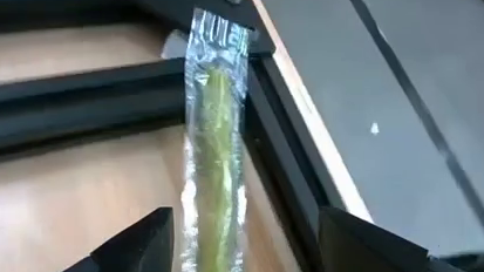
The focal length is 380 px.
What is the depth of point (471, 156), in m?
1.571
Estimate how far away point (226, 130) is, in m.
0.140
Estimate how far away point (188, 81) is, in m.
0.141
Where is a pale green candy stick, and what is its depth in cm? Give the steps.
Pixel: (215, 168)
Edges: (185, 175), (243, 176)
Apparent size = √((243 - 185)² + (176 - 175)²) = 58 px
Real size ≈ 2.1 cm
Depth = focal length × real size / apparent size = 380 × 2.1 / 58 = 13.8 cm
